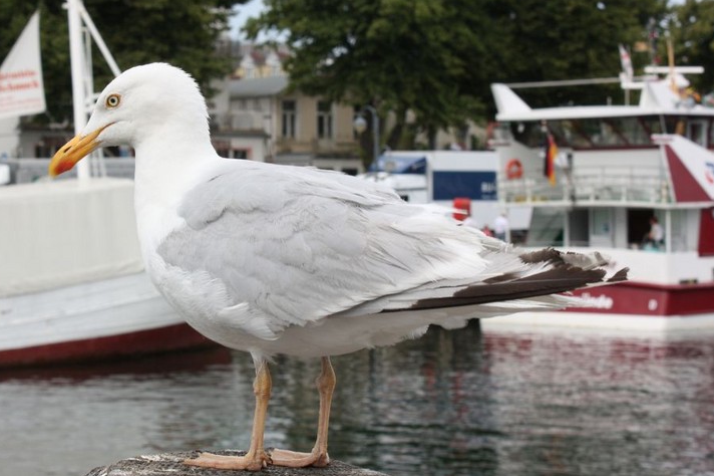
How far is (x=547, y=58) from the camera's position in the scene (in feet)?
170

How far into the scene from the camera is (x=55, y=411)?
18335 millimetres

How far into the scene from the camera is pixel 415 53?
163 ft

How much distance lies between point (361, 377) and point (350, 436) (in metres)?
5.39

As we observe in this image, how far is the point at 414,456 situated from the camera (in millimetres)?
15012

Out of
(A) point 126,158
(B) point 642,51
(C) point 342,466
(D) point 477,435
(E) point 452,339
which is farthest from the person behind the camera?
(B) point 642,51

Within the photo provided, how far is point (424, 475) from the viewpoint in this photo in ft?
46.2

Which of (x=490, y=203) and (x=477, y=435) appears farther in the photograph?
(x=490, y=203)

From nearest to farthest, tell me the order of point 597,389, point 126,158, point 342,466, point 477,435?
1. point 342,466
2. point 477,435
3. point 597,389
4. point 126,158

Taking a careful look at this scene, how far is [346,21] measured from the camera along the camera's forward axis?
49113mm

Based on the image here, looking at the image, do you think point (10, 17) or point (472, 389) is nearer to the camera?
point (472, 389)

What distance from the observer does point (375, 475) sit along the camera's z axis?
337 cm

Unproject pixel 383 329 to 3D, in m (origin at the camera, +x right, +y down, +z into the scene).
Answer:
(0.08, 0.27, 3.62)

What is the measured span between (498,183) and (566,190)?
8.90ft

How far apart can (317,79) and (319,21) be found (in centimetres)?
263

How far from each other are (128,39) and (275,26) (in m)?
8.11

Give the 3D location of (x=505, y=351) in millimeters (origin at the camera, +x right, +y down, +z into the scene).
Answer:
(2870, 2197, 24316)

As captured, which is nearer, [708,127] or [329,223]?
[329,223]

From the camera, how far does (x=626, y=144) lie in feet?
94.1

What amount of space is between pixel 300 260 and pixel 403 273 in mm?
336

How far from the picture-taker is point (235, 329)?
12.1 ft

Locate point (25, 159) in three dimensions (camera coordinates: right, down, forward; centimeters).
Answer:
(-1269, -302, 4743)

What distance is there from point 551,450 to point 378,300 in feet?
40.3
